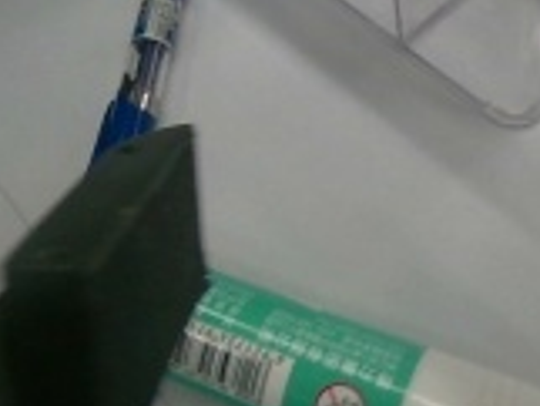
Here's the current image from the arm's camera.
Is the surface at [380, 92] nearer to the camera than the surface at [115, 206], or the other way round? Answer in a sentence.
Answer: Between the surface at [115, 206] and the surface at [380, 92], the one more in the foreground is the surface at [115, 206].
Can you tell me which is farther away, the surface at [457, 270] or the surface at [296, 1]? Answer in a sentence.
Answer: In terms of distance to the camera, between the surface at [457, 270] and the surface at [296, 1] the larger belongs to the surface at [296, 1].
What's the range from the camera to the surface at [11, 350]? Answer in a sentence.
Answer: The distance between the lens and the surface at [11, 350] is 2.8 inches.
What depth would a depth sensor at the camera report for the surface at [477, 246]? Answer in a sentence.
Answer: The surface at [477, 246] lies at roughly 6.7 inches from the camera.
